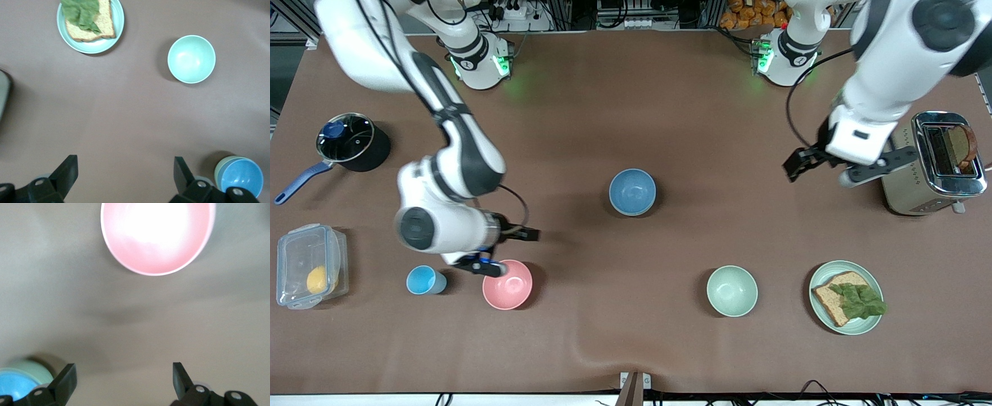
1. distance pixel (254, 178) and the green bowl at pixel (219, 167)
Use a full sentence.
The segment joining pixel (254, 178) and the green bowl at pixel (219, 167) has a length of 11.8 cm.
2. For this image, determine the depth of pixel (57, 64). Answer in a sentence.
The distance from the camera to pixel (57, 64) comes out to 51.9 cm.
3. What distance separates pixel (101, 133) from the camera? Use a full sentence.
Seen from the camera, pixel (101, 133) lies at a depth of 53.7 cm.
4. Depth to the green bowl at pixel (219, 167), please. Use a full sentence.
The z-distance from the camera to the green bowl at pixel (219, 167) is 49.0 cm.
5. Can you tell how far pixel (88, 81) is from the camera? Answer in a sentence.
The distance from the camera to pixel (88, 81) comes out to 52.3 cm.
